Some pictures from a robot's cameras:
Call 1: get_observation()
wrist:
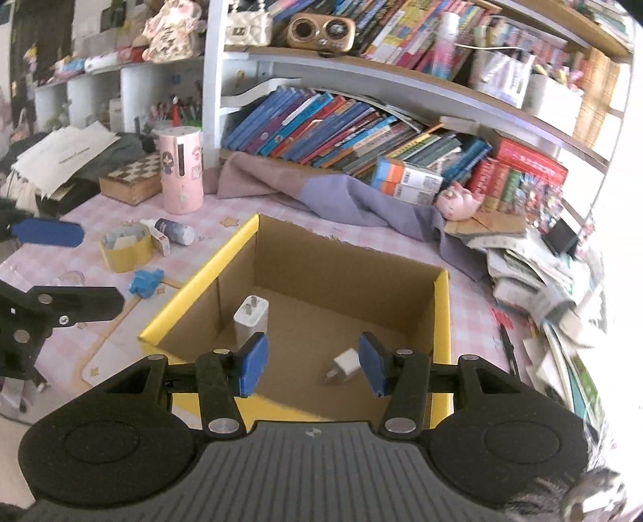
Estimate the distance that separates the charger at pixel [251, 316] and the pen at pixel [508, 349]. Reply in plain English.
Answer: The charger at pixel [251, 316] and the pen at pixel [508, 349] sit about 379 mm from each other.
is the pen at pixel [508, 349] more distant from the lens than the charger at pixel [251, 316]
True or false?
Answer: True
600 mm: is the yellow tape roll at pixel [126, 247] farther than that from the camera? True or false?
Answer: False
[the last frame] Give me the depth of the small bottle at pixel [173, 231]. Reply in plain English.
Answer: From the lens, the small bottle at pixel [173, 231] is about 458 mm away.
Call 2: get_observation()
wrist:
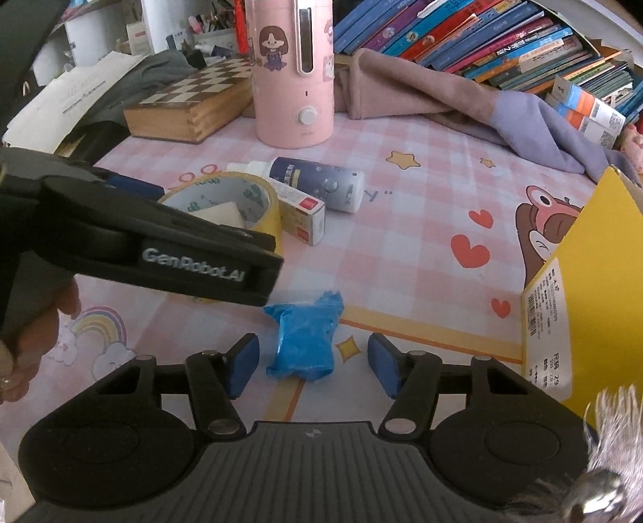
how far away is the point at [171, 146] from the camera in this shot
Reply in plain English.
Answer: The point at [171, 146] sits 320 mm from the camera.
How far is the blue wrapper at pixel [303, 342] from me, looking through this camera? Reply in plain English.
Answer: The blue wrapper at pixel [303, 342] is at a depth of 145 mm.
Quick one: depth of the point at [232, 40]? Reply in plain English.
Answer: From the lens, the point at [232, 40] is about 526 mm away.
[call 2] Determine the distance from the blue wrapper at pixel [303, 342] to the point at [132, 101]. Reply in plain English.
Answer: The distance separating the blue wrapper at pixel [303, 342] and the point at [132, 101] is roughly 449 mm.
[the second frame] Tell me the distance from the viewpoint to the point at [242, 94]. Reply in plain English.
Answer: As far as I can tell, the point at [242, 94] is 340 mm from the camera.
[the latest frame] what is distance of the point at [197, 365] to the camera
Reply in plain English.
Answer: Looking through the camera, the point at [197, 365] is about 85 mm away.
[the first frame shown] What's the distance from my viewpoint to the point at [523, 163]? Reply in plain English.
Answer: The z-distance from the camera to the point at [523, 163] is 553 mm.
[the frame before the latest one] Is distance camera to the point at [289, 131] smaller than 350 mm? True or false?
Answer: False
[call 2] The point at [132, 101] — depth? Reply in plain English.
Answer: The camera sees the point at [132, 101] at a depth of 352 mm.
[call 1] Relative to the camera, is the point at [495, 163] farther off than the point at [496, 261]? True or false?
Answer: True
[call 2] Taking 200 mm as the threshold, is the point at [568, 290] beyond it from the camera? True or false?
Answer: False
